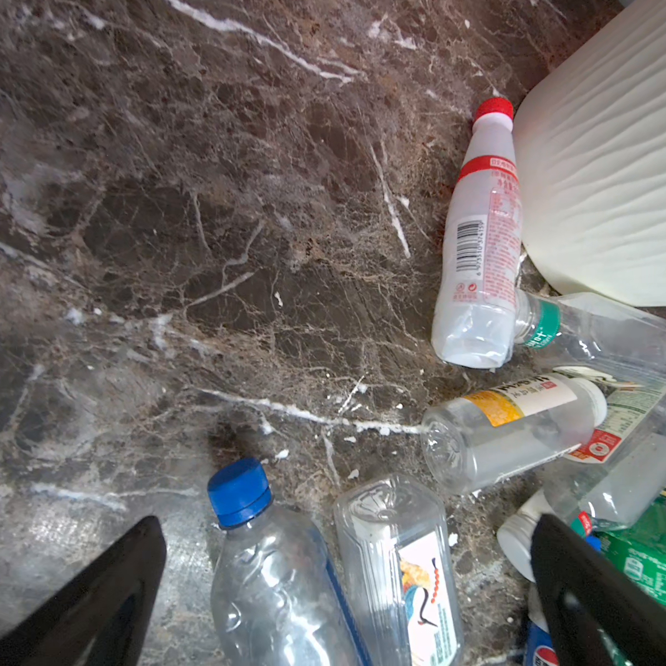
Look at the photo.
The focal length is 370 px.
To move the blue-capped bottle at (x=279, y=606) onto the spot of the red cap at (x=497, y=105) by the shortest path, which way does it go in the image, left or right? Answer in JSON.
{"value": "right"}
Facing the camera, which way do I nudge the blue-capped bottle at (x=279, y=606) so it gets nearer the red cap at (x=497, y=105), my left or right? Answer in JSON.
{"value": "left"}
First claim: the blue-capped bottle at (x=279, y=606) is closer to the camera than the red cap at (x=497, y=105). Second claim: the red cap at (x=497, y=105) is closer to the camera than the blue-capped bottle at (x=279, y=606). Which should be accepted, the second claim or the first claim? Answer in JSON.
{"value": "the first claim"}
Of the red cap at (x=497, y=105) and the blue-capped bottle at (x=279, y=606), is the blue-capped bottle at (x=279, y=606) the one that isn't nearer the camera? Answer in JSON.
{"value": "no"}
